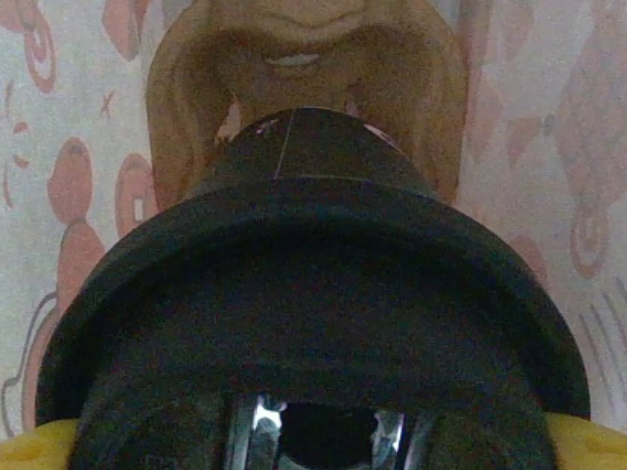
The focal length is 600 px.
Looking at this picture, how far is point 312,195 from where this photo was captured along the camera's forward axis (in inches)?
3.10

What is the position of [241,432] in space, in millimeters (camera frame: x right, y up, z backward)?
(-9, -24, -73)

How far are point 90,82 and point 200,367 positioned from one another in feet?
0.332

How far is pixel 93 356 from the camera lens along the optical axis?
0.086 m

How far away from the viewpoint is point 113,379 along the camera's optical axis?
0.072m

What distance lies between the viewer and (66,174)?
0.436ft

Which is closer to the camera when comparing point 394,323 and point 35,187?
point 394,323

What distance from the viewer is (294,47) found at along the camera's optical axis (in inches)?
7.15

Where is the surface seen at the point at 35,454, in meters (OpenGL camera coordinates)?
(-0.038, -0.030, -0.080)

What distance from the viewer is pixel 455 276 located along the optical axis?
0.272 feet

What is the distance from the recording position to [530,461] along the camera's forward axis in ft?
0.238

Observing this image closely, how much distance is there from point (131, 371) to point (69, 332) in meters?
0.019

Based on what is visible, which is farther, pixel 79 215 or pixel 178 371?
pixel 79 215

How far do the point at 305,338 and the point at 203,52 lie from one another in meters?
0.138

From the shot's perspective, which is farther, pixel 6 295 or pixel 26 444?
pixel 6 295

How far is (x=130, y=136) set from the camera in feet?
0.556
